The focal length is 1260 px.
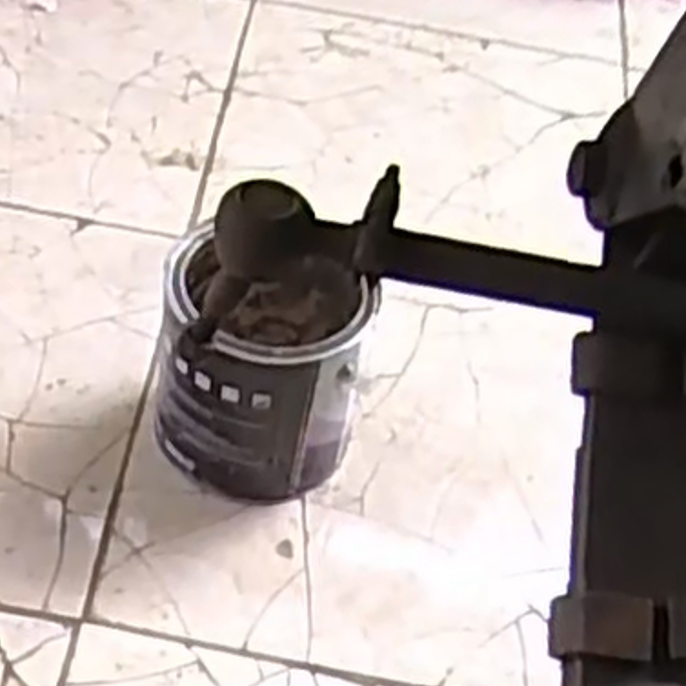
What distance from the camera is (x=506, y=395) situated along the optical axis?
1.046 m

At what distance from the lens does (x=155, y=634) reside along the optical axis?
83.6 cm

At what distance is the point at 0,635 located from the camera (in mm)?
807

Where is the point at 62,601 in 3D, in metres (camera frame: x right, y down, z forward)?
(-0.193, 0.178, 0.841)

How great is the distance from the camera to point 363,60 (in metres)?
1.328

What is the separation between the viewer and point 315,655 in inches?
33.30

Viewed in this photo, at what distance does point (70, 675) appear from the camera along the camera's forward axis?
0.797m

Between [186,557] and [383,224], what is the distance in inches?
16.76

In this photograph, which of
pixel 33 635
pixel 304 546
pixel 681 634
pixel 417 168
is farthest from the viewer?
pixel 417 168

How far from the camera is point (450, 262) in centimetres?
53.6

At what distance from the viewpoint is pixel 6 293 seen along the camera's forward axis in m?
1.037

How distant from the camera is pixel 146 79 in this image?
4.274ft

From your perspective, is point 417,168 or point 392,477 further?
point 417,168

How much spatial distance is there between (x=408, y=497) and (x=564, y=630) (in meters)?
0.436

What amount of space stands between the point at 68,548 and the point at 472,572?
291 millimetres

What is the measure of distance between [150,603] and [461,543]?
9.26 inches

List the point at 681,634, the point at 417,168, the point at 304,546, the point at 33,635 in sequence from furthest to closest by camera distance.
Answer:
the point at 417,168
the point at 304,546
the point at 33,635
the point at 681,634

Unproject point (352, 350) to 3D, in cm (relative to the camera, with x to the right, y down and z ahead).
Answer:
(0.5, 0.6, 83.5)

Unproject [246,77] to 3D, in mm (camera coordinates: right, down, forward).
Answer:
(-97, -259, 1275)

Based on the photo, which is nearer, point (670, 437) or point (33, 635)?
point (670, 437)

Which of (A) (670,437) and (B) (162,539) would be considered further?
(B) (162,539)

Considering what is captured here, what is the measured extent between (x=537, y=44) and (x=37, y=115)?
1.679 ft

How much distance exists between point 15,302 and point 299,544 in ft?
1.068
